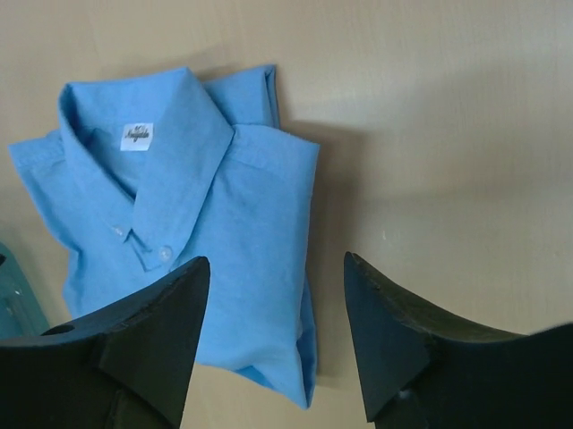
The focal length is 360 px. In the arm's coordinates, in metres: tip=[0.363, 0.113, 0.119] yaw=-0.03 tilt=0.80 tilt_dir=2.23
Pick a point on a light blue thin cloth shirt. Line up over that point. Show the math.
Light blue thin cloth shirt: pixel (218, 189)
Spot straight below the gripper: (359, 213)
Offset right in the image ~ -0.088 m
Offset up in the image ~ 0.012 m
Image right, in the arm's axes = (cos(yaw), sin(yaw)) = (cos(-0.03), sin(-0.03)) = (1.000, -0.030)
Image up, in the arm's axes = (-sin(yaw), cos(yaw)) = (0.030, 1.000)
Move = offset right * image right + offset up * image up = -0.088 * (1.000, -0.030) + 0.012 * (0.030, 1.000) = (-0.088, 0.015) m
New position = tip + move = (0.363, 0.113) + (-0.088, 0.015) = (0.275, 0.128) m
Distance to move = sqrt((-0.088)**2 + 0.015**2) = 0.089 m
Lined up already (within 0.02 m)? 0.089 >= 0.02, so no
